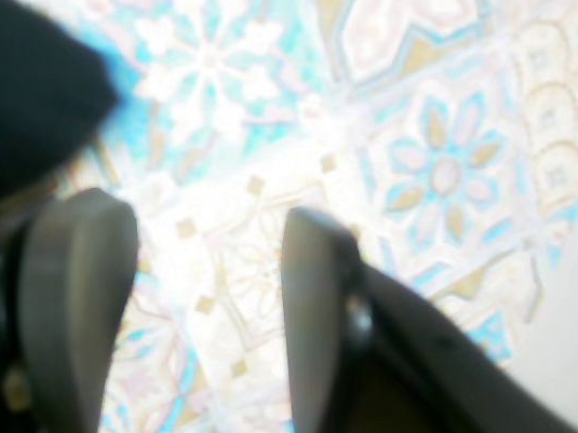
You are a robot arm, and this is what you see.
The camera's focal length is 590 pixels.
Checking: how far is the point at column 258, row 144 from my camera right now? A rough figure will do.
25 cm

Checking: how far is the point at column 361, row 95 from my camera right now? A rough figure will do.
26 cm

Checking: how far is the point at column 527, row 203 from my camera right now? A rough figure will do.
31 cm

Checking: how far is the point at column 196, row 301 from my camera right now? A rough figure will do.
24 cm

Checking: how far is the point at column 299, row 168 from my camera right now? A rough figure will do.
25 cm

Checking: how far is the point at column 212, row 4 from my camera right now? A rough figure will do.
23 cm

